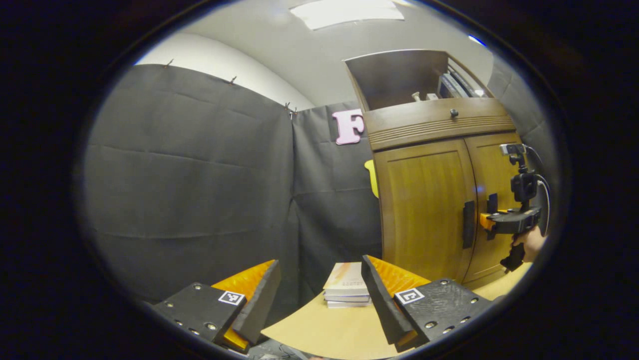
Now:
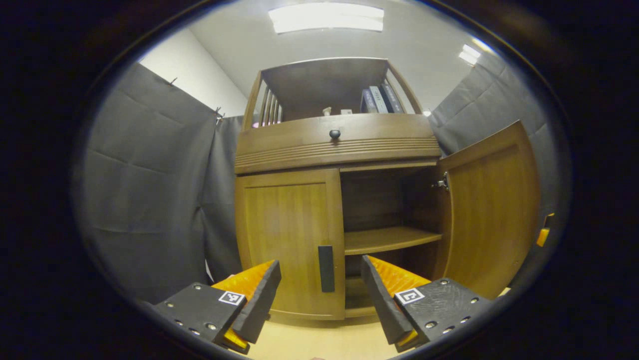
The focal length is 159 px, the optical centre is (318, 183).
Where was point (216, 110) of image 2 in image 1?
[286, 105]
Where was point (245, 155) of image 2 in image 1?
[379, 133]
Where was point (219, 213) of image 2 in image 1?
[317, 199]
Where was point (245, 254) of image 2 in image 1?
[389, 225]
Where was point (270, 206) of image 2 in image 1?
[411, 175]
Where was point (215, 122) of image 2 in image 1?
[289, 116]
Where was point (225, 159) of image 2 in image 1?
[313, 148]
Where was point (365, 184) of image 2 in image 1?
hidden
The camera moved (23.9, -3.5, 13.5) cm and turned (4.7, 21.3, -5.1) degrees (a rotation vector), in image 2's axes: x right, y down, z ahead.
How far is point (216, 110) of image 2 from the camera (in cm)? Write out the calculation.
Same point in image 1: (286, 105)
Lens distortion: too large to triangulate
Depth ~ 119.5 cm
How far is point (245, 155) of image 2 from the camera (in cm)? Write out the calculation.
Same point in image 1: (379, 133)
Lens distortion: too large to triangulate
Depth ~ 43.2 cm
